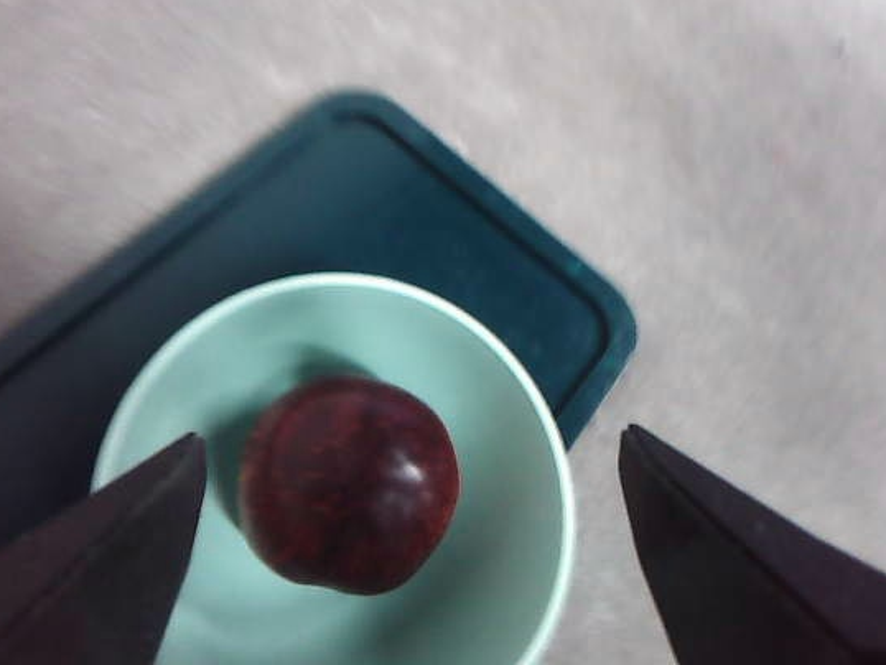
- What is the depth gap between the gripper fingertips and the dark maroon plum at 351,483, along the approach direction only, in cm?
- ~5.6 centimetres
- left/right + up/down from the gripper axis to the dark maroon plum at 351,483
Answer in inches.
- left 0.7 inches and down 1.9 inches
